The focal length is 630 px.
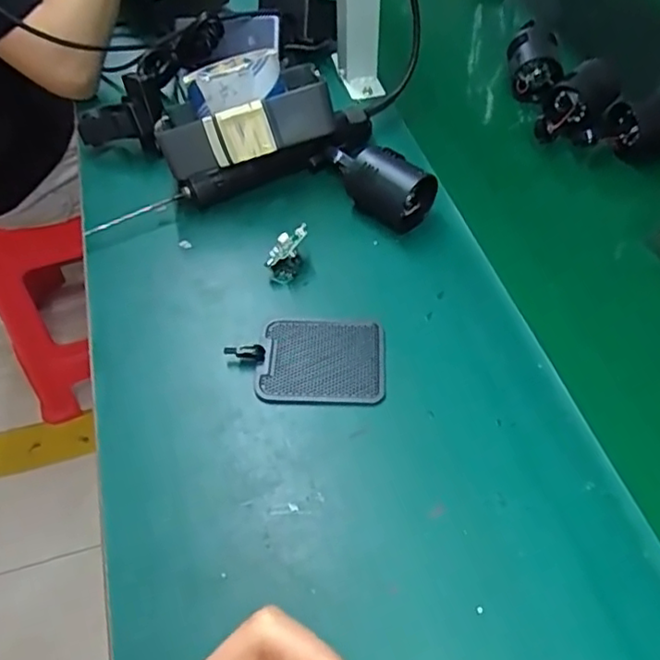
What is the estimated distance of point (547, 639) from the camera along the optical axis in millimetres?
372

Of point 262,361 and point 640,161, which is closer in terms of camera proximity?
point 262,361

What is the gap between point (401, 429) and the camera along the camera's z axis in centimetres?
46.0

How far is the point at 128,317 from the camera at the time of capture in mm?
530

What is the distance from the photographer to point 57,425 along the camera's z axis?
136.1cm

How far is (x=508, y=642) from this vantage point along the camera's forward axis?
372 mm

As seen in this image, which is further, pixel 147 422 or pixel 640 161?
pixel 640 161

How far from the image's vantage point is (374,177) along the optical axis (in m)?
0.559

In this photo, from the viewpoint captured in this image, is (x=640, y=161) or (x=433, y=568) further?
(x=640, y=161)

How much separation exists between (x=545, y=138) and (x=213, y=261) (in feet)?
1.221

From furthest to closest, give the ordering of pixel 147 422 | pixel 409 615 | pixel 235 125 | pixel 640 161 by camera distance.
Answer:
pixel 640 161 > pixel 235 125 > pixel 147 422 > pixel 409 615

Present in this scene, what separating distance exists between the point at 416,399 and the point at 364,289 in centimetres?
11.5

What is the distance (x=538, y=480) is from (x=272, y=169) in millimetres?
376

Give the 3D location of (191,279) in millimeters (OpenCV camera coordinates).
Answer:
(-123, -45, 560)

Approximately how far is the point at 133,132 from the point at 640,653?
616 millimetres

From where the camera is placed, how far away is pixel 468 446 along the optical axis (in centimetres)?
45.0

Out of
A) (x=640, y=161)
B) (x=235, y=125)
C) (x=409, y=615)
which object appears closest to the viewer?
(x=409, y=615)

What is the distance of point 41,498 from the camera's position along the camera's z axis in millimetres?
1247

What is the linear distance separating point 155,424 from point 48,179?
0.655m

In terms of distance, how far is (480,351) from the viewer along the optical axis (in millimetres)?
503

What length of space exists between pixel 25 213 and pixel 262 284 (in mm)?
623

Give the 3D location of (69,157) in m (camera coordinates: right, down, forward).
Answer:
(-0.390, -0.258, 0.941)

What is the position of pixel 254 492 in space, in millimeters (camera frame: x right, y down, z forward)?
(-52, 112, 433)
